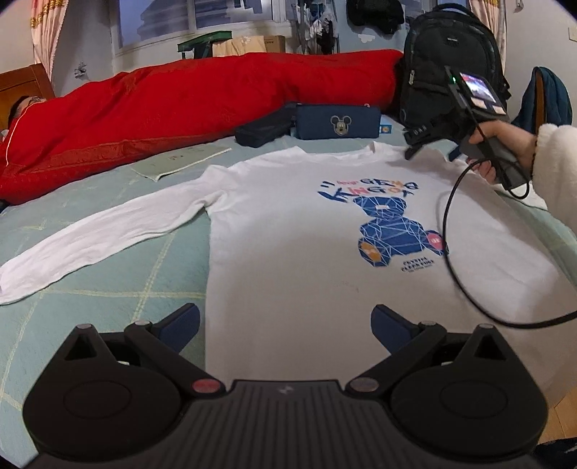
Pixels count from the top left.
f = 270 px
Question: Guess how far the navy Mickey pouch located at [337, 120] is from the lens. Use millimeters. No need to be exact.
Answer: Its depth is about 549 mm.

Question: Say how much deeper the paper sheet located at [180, 160] sits than the white long-sleeved shirt located at [296, 231]. Use millimeters. No need to be exact.
Answer: About 234 mm.

Question: Check which of the red quilt located at [180, 105] and point [370, 404] is farther from the camera.
Answer: It would be the red quilt located at [180, 105].

Question: Which one's further back, point [356, 196] or the dark case located at [263, 130]?
Answer: The dark case located at [263, 130] is the farther one.

